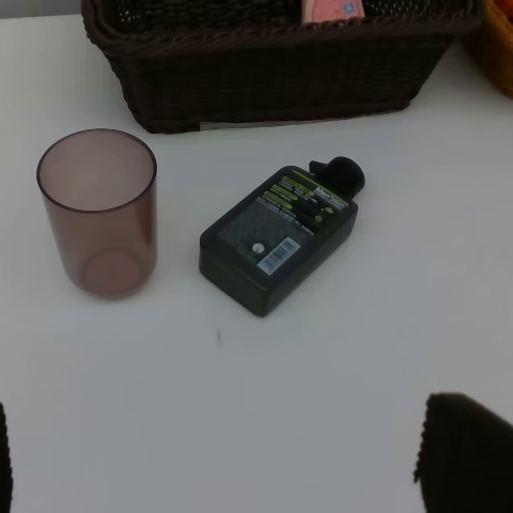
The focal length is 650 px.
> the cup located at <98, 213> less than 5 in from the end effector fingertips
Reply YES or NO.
NO
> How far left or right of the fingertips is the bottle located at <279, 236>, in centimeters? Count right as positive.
+5.5
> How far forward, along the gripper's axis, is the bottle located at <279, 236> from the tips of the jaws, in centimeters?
30.1
